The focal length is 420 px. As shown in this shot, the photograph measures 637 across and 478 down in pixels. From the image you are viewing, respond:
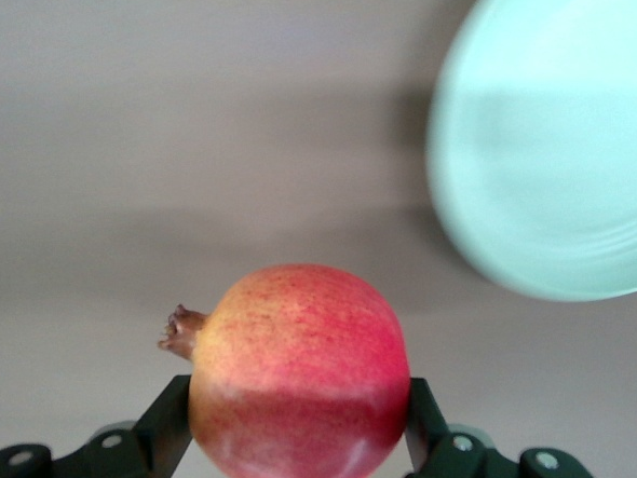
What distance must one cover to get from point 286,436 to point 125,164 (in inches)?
7.78

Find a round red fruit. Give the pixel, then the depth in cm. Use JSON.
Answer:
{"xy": [297, 373], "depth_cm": 11.3}

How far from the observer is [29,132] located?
23.9 centimetres

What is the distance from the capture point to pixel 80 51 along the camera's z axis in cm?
22.3

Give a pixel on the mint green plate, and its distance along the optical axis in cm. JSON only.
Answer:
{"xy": [566, 141], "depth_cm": 24.7}

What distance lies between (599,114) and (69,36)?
11.77 inches

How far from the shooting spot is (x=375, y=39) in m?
0.224

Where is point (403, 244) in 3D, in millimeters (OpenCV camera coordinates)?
(56, 4, 275)

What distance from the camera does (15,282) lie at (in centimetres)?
27.7

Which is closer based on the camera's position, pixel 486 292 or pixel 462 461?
pixel 462 461

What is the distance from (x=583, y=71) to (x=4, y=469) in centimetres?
29.9

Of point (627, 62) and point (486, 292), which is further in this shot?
point (486, 292)

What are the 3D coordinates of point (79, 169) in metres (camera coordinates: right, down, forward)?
(-0.141, -0.041, 0.249)

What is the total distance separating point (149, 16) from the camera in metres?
0.217

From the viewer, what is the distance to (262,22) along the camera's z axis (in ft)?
0.721

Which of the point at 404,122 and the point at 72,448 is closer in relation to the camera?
the point at 404,122

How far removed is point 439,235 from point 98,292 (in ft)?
0.757

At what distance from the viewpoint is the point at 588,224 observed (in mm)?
270

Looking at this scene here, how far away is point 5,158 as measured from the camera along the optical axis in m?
0.244
